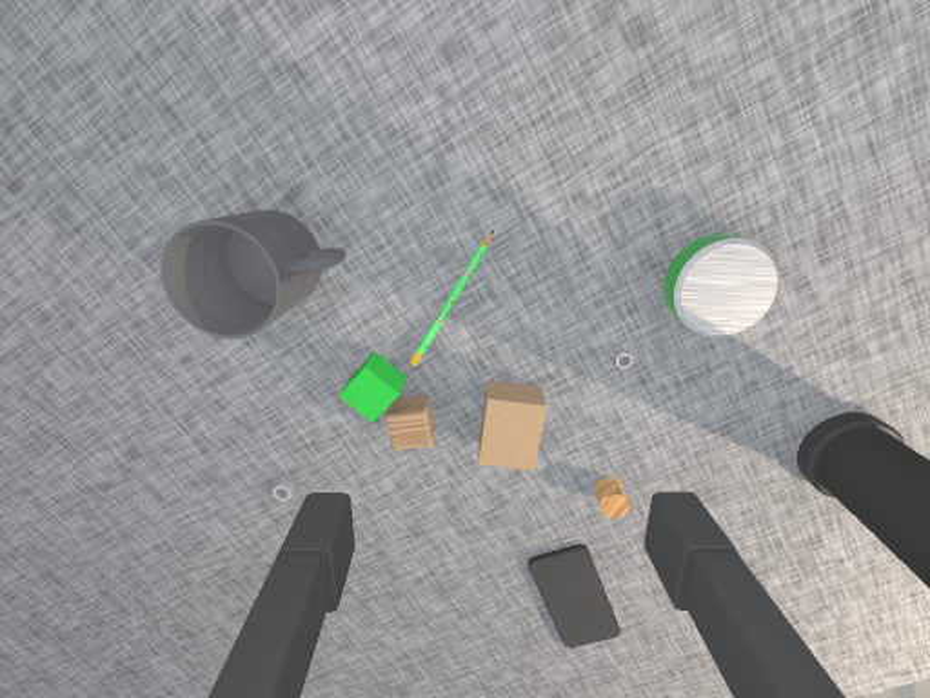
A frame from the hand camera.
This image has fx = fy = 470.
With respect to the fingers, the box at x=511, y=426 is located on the right.
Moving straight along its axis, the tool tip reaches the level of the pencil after 32.8 cm.
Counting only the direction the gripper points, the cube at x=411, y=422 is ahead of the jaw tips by 30.2 cm.
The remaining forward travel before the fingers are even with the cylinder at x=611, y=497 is 30.3 cm.
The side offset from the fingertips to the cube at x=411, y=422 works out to 5.6 cm to the left.
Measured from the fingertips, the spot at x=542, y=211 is 34.0 cm away.
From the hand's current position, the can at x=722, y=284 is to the right.
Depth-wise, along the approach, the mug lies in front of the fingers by 34.2 cm.
